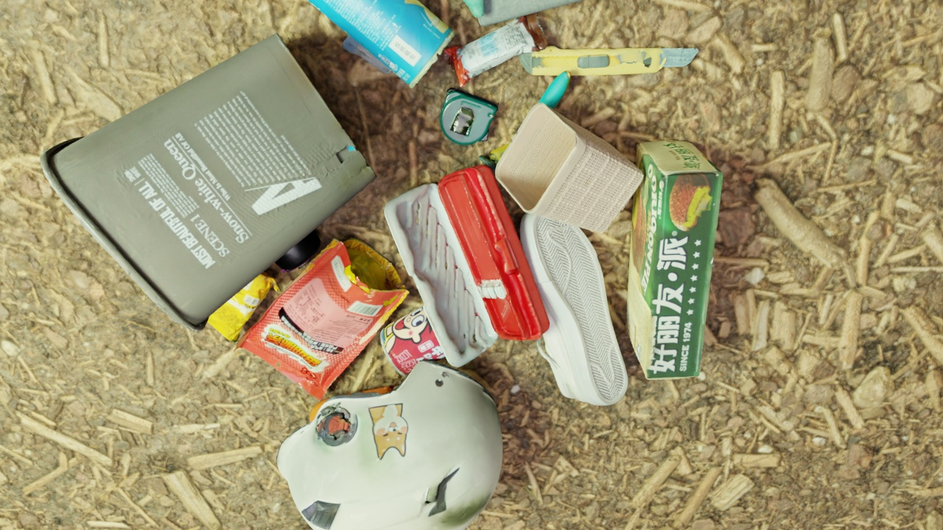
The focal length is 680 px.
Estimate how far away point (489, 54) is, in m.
0.664
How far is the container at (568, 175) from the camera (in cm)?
69.0
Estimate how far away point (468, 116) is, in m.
0.699
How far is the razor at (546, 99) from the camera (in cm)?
71.1
